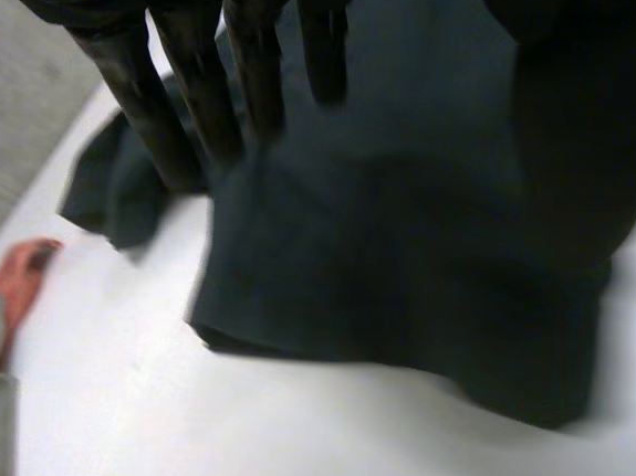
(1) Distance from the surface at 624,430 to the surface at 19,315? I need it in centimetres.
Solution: 52.8 cm
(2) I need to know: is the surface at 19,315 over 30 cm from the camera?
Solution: Yes
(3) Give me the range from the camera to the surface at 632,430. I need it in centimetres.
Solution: 16.7 cm
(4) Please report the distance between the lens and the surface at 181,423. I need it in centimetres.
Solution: 28.4 cm
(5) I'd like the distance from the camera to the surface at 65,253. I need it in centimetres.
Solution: 49.4 cm
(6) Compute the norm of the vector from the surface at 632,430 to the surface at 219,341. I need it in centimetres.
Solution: 23.3 cm
